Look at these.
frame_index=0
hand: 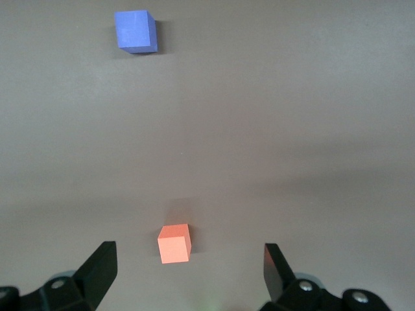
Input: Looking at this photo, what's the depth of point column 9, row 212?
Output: 0.606 m
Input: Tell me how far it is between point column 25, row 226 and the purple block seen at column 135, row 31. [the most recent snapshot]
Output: 0.538 m
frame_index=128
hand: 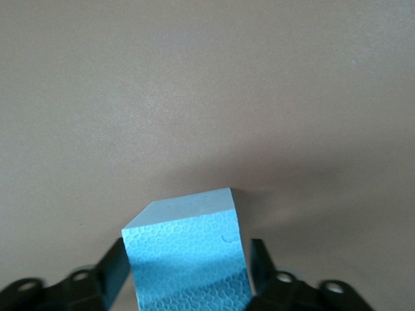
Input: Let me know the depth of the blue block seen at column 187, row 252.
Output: 0.123 m
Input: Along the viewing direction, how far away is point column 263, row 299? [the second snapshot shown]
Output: 0.091 m
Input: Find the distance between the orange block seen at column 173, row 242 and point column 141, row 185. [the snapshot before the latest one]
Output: 0.150 m
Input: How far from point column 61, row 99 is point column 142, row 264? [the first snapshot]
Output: 0.441 m
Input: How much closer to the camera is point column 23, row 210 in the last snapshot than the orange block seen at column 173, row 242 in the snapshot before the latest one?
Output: 0.364 m
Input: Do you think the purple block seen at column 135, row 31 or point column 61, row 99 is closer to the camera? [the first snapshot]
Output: the purple block seen at column 135, row 31
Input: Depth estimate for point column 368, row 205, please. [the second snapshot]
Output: 0.183 m
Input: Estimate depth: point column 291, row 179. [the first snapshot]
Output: 0.574 m
